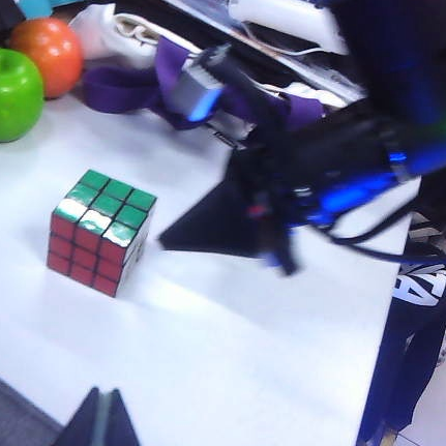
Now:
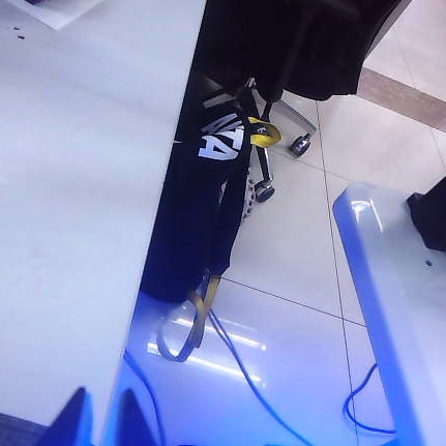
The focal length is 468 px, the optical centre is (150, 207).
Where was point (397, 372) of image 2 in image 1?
out of view
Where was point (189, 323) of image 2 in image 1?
out of view
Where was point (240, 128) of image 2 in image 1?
[442, 273]
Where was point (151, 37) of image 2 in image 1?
hidden
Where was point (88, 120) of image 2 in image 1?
[307, 270]
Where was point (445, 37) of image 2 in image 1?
out of view
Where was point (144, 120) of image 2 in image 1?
[360, 277]
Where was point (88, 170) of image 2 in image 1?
[305, 320]
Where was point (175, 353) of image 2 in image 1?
out of view
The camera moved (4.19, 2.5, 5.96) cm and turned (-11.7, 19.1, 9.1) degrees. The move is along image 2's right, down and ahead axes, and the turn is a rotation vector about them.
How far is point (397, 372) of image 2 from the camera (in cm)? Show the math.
Match in image 1: out of view, so can't triangulate
Depth by eye: about 32.2 cm
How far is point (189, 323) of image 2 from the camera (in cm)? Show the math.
Match in image 1: out of view, so can't triangulate
Depth by eye: about 117.9 cm
